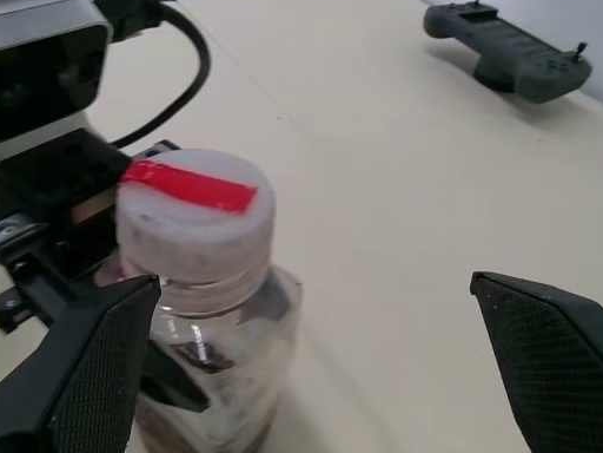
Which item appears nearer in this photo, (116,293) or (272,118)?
(116,293)

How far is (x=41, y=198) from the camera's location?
0.146m

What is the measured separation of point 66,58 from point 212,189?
0.204ft

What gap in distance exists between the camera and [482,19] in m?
0.612

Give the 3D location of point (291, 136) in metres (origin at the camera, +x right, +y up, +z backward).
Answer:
(-0.010, 0.089, -0.467)

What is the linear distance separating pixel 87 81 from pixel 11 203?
0.049m

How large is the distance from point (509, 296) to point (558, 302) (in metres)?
0.013

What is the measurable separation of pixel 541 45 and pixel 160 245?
1.941 ft

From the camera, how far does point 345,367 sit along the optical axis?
0.965ft

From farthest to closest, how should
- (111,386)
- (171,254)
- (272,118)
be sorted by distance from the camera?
(272,118), (171,254), (111,386)

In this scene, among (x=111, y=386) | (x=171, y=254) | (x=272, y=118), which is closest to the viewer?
(x=111, y=386)

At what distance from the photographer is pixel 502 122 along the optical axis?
53.8 cm

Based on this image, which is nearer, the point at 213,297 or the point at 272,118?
the point at 213,297

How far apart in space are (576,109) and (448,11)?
0.648 ft

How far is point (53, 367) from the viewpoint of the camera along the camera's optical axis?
6.1 cm

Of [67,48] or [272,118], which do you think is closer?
[67,48]

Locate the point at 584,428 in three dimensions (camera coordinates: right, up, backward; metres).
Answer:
(0.041, -0.029, -0.069)

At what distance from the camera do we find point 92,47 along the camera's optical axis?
5.50 inches

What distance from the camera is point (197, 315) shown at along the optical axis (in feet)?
0.423

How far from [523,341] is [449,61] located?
0.618 meters

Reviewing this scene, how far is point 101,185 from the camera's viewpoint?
0.157 meters

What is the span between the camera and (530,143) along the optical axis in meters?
0.514

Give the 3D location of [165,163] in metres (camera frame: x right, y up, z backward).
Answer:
(-0.039, 0.018, -0.131)
